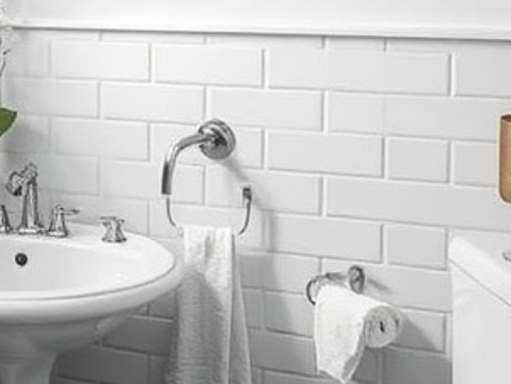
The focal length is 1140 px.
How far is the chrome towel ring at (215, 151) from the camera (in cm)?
254.3
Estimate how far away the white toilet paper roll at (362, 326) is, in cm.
231.1
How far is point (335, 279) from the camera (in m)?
2.467
